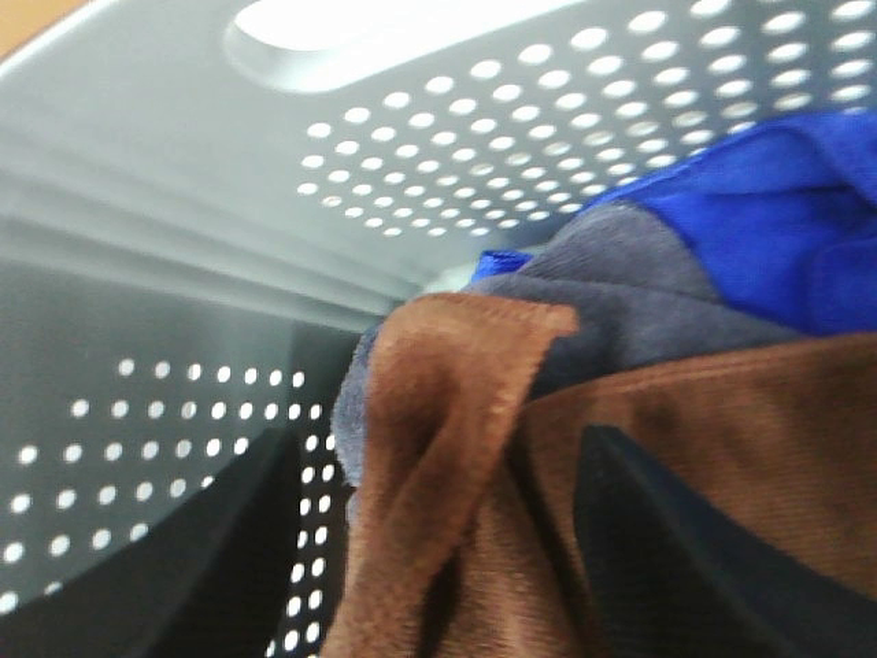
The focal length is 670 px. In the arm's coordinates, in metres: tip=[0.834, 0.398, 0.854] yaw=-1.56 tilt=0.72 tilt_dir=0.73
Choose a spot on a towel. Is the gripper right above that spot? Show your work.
Towel: pixel (452, 454)
Spot straight below the gripper: (453, 473)
Offset right in the image: about -0.001 m
Offset up in the image: about 0.004 m
Image right, in the arm's axes = (cos(yaw), sin(yaw)) = (cos(-1.56), sin(-1.56)) = (0.011, -1.000)
Image up, in the arm's axes = (-sin(yaw), cos(yaw)) = (1.000, 0.011)
Move = offset right * image right + offset up * image up = -0.001 * (0.011, -1.000) + 0.004 * (1.000, 0.011) = (0.004, 0.001) m
New position = tip + move = (0.834, 0.398) + (0.004, 0.001) = (0.838, 0.399) m
Distance to move = sqrt(0.004^2 + 0.001^2) = 0.004 m
Lined up (within 0.02 m)? 0.004 < 0.02, so yes
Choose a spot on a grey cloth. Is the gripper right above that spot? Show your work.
Grey cloth: pixel (617, 274)
Spot straight below the gripper: (453, 473)
Offset right in the image: about 0.017 m
Offset up in the image: about 0.048 m
Image right, in the arm's axes = (cos(yaw), sin(yaw)) = (cos(-1.56), sin(-1.56)) = (0.011, -1.000)
Image up, in the arm's axes = (-sin(yaw), cos(yaw)) = (1.000, 0.011)
Move = offset right * image right + offset up * image up = 0.017 * (0.011, -1.000) + 0.048 * (1.000, 0.011) = (0.048, -0.016) m
New position = tip + move = (0.834, 0.398) + (0.048, -0.016) = (0.882, 0.382) m
Distance to move = sqrt(0.048^2 + (-0.016)^2) = 0.051 m
Lined up (within 0.02 m)? 0.051 >= 0.02, so no
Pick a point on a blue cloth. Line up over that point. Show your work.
Blue cloth: pixel (768, 221)
Spot straight below the gripper: (453, 473)
Offset right in the image: about 0.053 m
Offset up in the image: about 0.058 m
Image right, in the arm's axes = (cos(yaw), sin(yaw)) = (cos(-1.56), sin(-1.56)) = (0.011, -1.000)
Image up, in the arm's axes = (-sin(yaw), cos(yaw)) = (1.000, 0.011)
Move = offset right * image right + offset up * image up = 0.053 * (0.011, -1.000) + 0.058 * (1.000, 0.011) = (0.059, -0.052) m
New position = tip + move = (0.834, 0.398) + (0.059, -0.052) = (0.893, 0.346) m
Distance to move = sqrt(0.059^2 + (-0.052)^2) = 0.079 m
Lined up already (within 0.02 m)? 0.079 >= 0.02, so no
